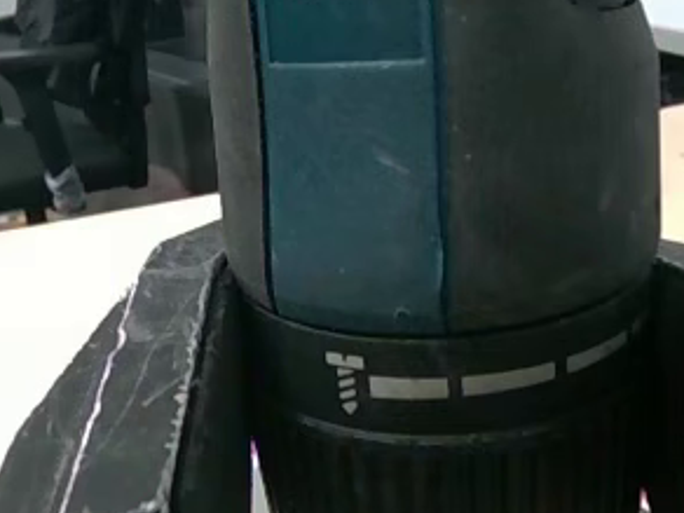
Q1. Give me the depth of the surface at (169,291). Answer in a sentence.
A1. It's roughly 0.078 meters from the lens.

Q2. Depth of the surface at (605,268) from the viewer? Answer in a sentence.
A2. The surface at (605,268) sits about 0.073 meters away.

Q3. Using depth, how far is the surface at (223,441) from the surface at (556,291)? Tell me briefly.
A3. 0.028 meters or so.

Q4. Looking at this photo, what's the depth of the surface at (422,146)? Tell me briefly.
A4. Roughly 0.067 meters from the viewpoint.

